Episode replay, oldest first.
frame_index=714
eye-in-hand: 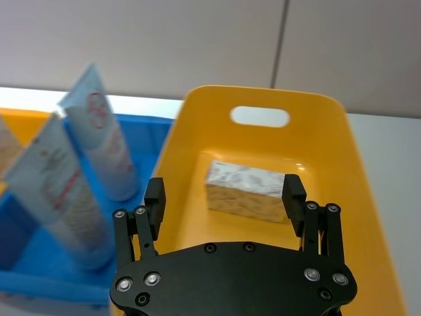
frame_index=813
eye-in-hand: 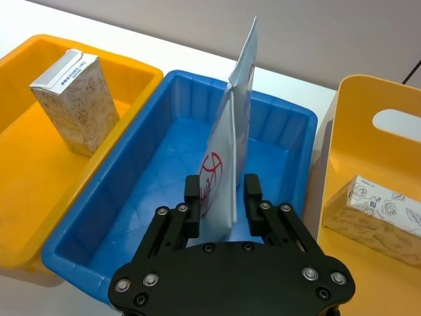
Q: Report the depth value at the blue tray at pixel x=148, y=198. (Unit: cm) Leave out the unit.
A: 30.3
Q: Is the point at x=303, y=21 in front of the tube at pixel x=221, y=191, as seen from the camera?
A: No
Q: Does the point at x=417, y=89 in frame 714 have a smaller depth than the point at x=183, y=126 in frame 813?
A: No
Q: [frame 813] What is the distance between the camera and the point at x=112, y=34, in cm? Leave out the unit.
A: 47.4
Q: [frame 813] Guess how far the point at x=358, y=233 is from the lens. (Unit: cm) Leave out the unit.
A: 28.1
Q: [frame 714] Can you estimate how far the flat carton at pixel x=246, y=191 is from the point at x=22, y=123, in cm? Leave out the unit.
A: 35.3
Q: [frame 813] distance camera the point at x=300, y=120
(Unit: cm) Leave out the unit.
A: 30.8
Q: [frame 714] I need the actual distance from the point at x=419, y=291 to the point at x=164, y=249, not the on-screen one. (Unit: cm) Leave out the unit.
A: 29.5
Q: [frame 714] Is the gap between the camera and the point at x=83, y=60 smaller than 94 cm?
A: Yes
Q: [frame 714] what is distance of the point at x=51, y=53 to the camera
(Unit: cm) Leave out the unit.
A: 51.5
